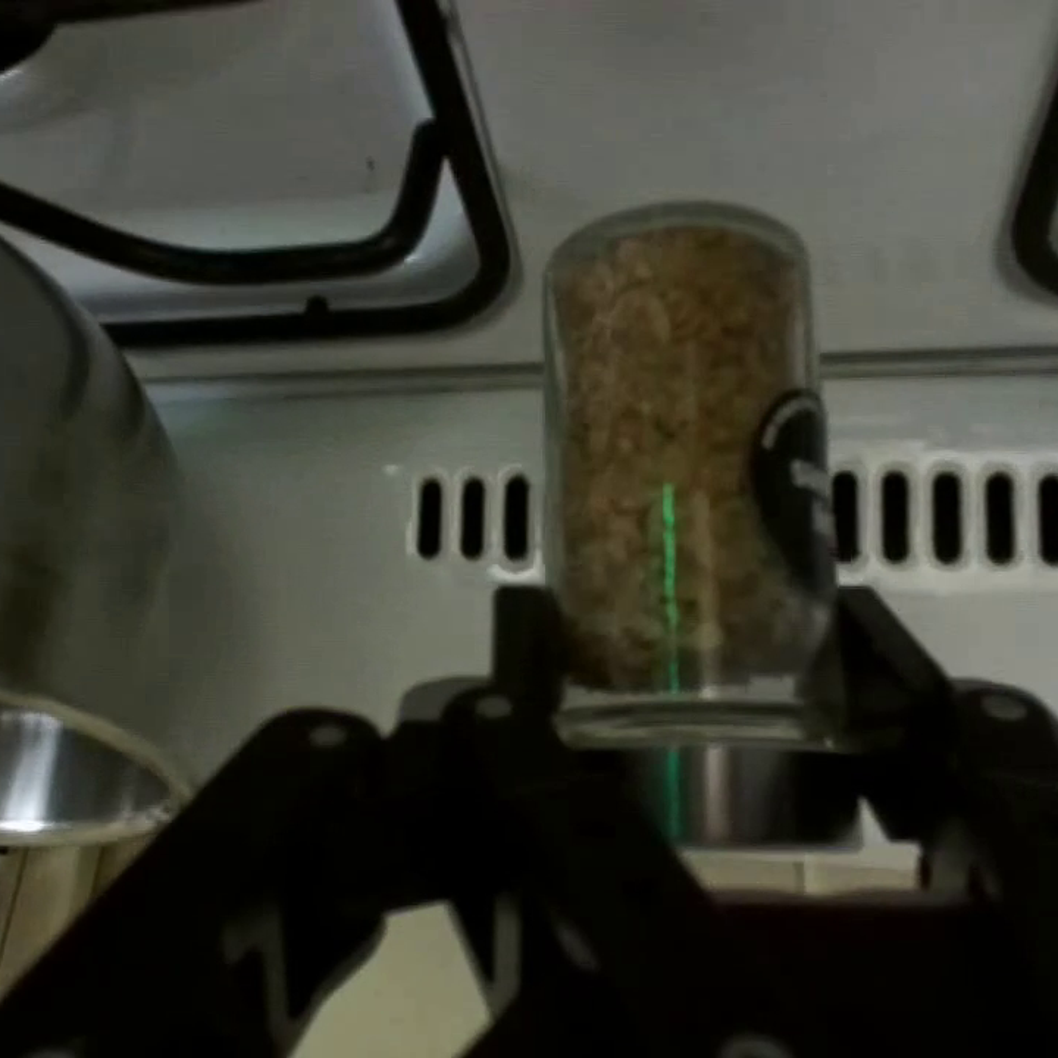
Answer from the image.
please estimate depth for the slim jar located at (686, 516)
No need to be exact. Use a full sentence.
The range from the camera to the slim jar located at (686, 516) is 15 centimeters.
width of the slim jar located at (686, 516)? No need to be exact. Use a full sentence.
The slim jar located at (686, 516) measures 4 centimeters across.
